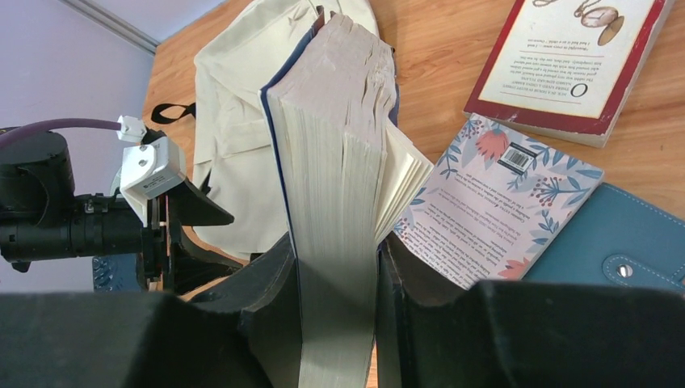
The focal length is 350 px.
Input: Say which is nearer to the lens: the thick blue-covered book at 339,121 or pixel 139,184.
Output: the thick blue-covered book at 339,121
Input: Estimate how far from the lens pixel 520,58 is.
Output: 34.3 cm
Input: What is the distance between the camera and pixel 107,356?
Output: 3.1 cm
